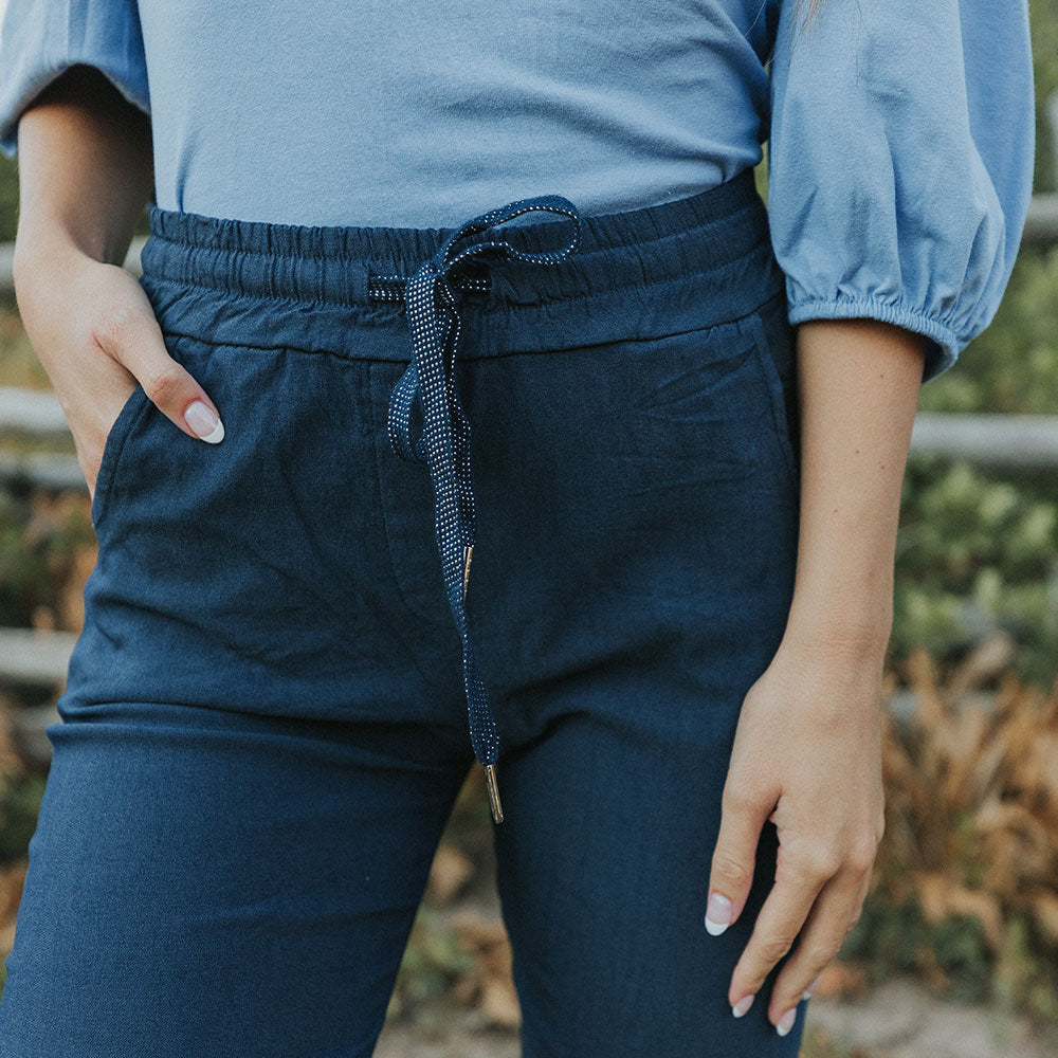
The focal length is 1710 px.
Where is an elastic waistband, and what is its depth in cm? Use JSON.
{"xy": [511, 296], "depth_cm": 79.0}
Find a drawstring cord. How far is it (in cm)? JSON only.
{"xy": [454, 423], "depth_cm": 77.1}
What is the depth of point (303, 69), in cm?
78.4
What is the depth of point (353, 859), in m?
0.832
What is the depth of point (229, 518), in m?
0.795
